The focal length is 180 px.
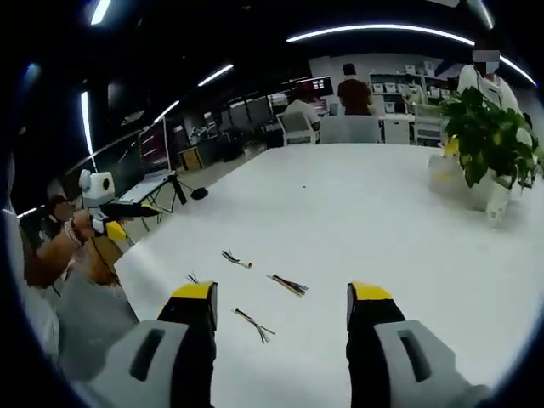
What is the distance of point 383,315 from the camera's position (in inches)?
2.61

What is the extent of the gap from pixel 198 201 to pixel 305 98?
124.06 inches

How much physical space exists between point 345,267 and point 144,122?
629.2cm

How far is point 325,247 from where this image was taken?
0.343m

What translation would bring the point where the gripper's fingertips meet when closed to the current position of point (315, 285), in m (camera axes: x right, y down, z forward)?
(0.051, 0.073, 0.146)

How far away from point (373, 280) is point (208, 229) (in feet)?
1.461

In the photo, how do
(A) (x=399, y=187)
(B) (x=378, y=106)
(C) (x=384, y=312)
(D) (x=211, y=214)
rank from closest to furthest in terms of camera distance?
(C) (x=384, y=312) < (A) (x=399, y=187) < (D) (x=211, y=214) < (B) (x=378, y=106)

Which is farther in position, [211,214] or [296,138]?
[296,138]

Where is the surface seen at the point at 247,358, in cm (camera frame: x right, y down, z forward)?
(-4.2, 21.0, 18.3)

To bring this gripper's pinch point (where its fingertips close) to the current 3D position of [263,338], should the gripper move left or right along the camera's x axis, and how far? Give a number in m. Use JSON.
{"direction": "left", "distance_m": 0.031}

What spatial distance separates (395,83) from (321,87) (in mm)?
2616

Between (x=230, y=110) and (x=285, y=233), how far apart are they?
5.328 m

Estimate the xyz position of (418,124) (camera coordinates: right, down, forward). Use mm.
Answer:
(2023, -1195, 1789)

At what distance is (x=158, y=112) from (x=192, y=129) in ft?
4.599

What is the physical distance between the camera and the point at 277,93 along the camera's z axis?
432.7 centimetres

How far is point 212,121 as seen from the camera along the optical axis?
15.647 feet

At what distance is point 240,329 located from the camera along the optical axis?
0.228m

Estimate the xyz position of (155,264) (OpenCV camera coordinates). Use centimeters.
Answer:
(-34.7, 16.2, 40.4)

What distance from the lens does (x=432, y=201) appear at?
1.177 feet

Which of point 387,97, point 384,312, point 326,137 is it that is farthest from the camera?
point 387,97

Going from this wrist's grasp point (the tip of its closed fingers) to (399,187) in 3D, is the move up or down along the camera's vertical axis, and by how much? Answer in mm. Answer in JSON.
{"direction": "up", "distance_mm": 117}

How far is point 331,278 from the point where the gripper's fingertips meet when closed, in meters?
0.181

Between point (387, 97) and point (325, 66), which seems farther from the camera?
point (325, 66)

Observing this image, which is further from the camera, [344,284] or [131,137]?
[131,137]

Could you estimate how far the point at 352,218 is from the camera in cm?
39.9

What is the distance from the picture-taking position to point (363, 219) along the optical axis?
38.3cm

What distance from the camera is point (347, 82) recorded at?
1841mm
